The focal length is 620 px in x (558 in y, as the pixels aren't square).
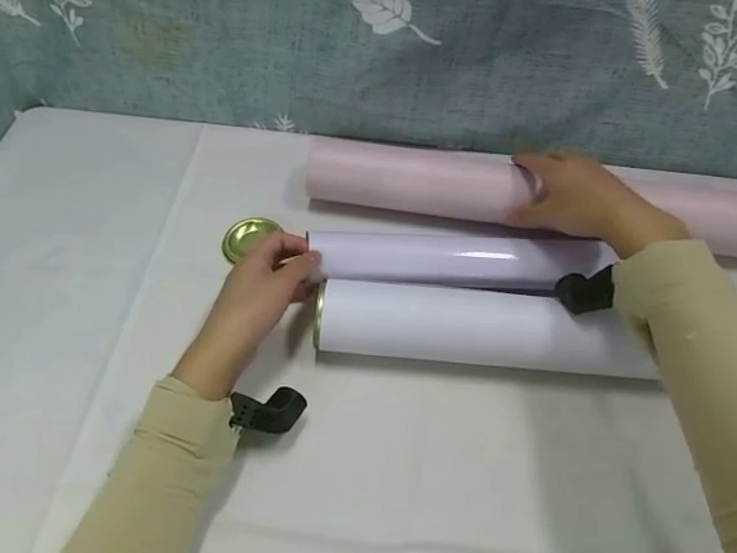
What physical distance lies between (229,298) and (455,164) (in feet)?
0.85

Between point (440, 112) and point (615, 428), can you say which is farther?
point (440, 112)

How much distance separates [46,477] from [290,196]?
0.34 metres

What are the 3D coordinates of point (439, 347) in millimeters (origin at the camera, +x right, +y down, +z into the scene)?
(56, 61, 497)

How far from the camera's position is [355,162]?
587 millimetres

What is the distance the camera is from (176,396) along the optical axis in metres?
0.43

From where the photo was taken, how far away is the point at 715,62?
1.871 ft

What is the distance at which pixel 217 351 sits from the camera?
0.44 m

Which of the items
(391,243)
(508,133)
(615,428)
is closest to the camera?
(615,428)

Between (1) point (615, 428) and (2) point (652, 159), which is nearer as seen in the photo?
(1) point (615, 428)

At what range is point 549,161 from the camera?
540 mm

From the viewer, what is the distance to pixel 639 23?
556mm

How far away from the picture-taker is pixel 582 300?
47.0 cm

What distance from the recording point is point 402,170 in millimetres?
583

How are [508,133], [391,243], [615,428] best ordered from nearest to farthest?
[615,428]
[391,243]
[508,133]

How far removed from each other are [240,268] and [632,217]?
0.29 meters

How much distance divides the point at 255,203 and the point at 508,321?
0.28 m

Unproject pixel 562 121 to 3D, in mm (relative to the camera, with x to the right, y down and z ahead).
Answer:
(198, -176, 631)

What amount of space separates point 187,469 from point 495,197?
355mm

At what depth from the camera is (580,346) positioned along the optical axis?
488 mm

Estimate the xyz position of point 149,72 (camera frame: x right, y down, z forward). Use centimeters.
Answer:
(-23.2, -23.9, 63.7)

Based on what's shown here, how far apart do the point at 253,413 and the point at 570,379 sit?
26.3 centimetres
